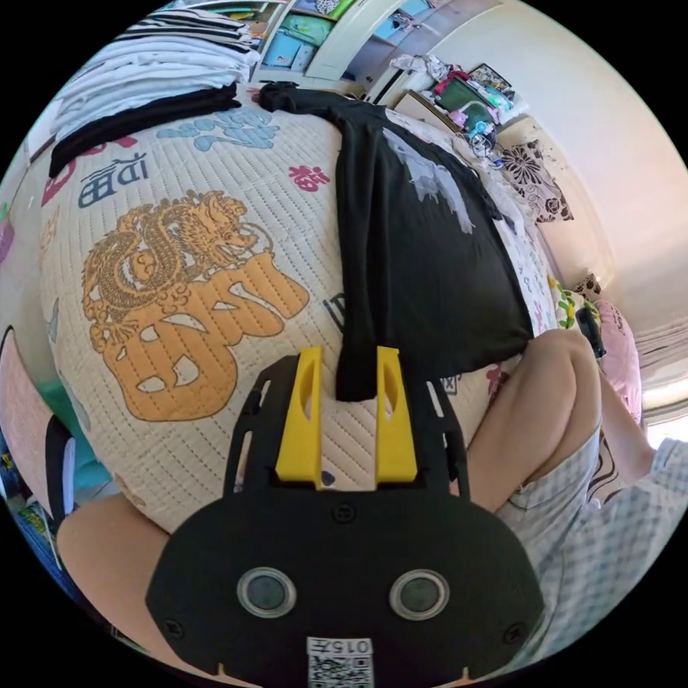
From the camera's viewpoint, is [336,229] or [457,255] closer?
[336,229]

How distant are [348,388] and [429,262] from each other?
0.622 feet

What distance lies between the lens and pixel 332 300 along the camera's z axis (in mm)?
177

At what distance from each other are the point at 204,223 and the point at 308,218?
9.4 centimetres

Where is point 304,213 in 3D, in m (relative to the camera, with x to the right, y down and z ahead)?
(-0.038, -0.123, 0.181)

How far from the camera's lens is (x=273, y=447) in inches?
2.67

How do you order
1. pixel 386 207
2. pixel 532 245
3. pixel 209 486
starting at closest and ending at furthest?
pixel 209 486 < pixel 386 207 < pixel 532 245

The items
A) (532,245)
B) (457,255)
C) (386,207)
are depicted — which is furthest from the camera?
(532,245)

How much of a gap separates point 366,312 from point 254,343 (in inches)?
3.68

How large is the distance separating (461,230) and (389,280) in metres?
0.248

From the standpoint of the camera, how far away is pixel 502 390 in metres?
0.260

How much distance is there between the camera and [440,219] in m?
0.289

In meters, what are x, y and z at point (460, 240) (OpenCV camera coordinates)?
(0.193, -0.174, 0.303)

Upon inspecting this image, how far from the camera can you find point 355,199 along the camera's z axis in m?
0.202

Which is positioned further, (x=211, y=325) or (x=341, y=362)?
(x=341, y=362)

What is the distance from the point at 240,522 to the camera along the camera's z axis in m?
0.041

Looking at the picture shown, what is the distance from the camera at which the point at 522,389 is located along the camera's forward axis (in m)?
0.231

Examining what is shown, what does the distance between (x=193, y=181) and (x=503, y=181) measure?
1.431 metres

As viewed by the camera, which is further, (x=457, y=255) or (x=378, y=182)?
(x=457, y=255)

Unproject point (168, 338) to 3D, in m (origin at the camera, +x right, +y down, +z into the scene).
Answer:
(-0.116, -0.004, 0.115)

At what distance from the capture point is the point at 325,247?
0.606 ft

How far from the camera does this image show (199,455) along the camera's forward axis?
4.36 inches

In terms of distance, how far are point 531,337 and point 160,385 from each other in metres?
0.569
